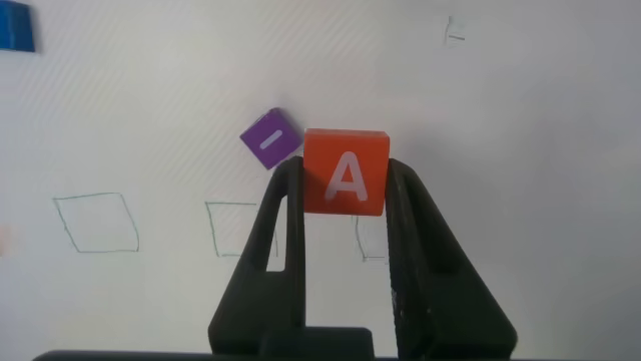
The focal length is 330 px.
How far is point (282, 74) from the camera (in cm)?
21.5
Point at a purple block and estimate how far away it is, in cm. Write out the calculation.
Position in the image: (272, 139)
Edge pixels: (253, 154), (290, 124)
Apparent size = sqrt((290 - 253)^2 + (154 - 124)^2) = 48 px
Physical size: about 3.1 cm
Distance from the camera = focal length * physical size / apparent size = 330 * 3.1 / 48 = 21.3 cm
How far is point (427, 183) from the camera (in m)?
0.230
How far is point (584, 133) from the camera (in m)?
0.213
